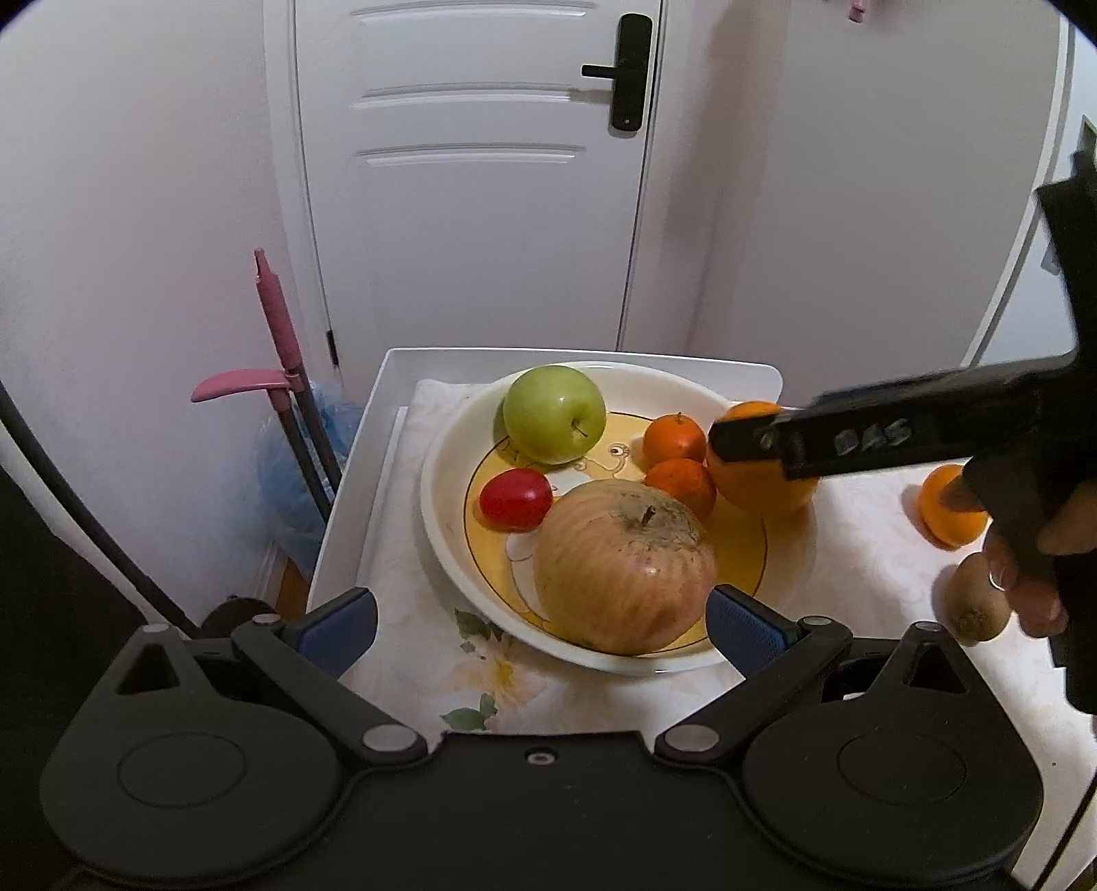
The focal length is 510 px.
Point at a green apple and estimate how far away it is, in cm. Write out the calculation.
Pixel: (555, 412)
Edge pixels: (504, 430), (603, 399)
Apparent size = sqrt((603 - 504)**2 + (430 - 399)**2) = 104 px
Real size ~ 5.5 cm
Distance from the camera = focal length * real size / apparent size = 510 * 5.5 / 104 = 27.0 cm
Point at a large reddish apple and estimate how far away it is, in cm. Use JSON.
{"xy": [623, 565], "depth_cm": 17.0}
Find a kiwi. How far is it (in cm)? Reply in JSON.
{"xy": [974, 606], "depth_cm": 20.4}
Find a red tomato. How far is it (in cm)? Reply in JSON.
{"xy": [516, 499], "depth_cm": 23.9}
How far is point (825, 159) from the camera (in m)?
0.59
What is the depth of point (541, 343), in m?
1.30
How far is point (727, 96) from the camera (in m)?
0.82
